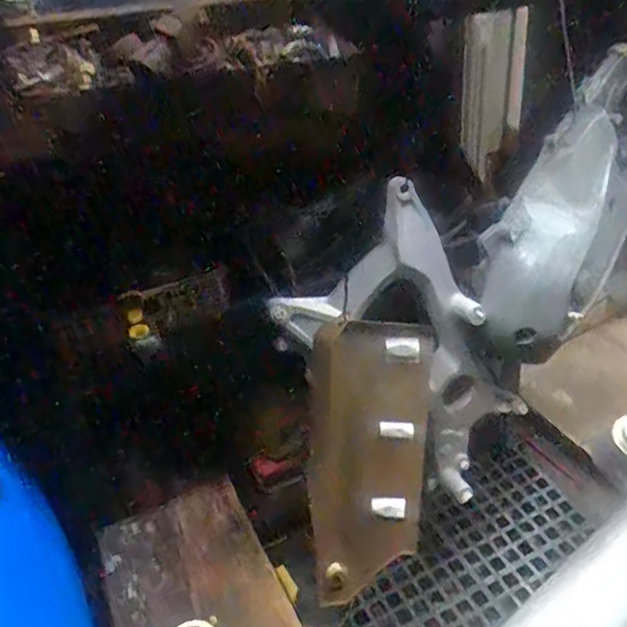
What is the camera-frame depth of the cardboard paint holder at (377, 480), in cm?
67.7
